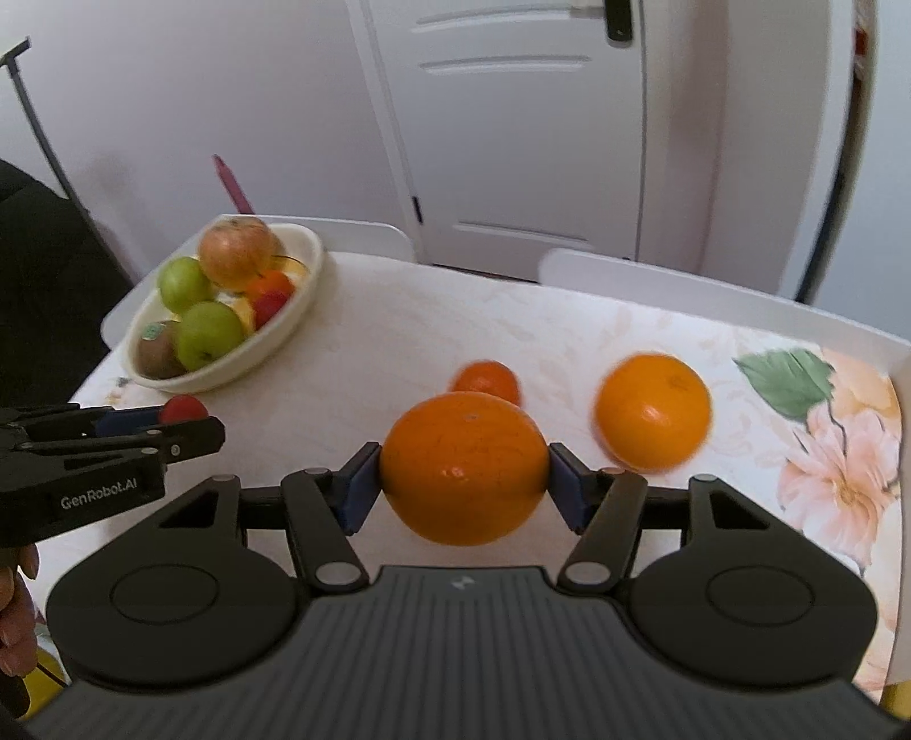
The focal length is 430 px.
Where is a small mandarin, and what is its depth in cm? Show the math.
Location: (486, 379)
Edges: (457, 372), (519, 386)
Apparent size = sqrt((519 - 457)**2 + (386 - 372)**2) = 64 px
Physical size ~ 3.3 cm
Depth = focal length * physical size / apparent size = 430 * 3.3 / 64 = 22.2 cm
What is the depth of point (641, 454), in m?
0.170
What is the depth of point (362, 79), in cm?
109.9
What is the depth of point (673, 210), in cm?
101.2
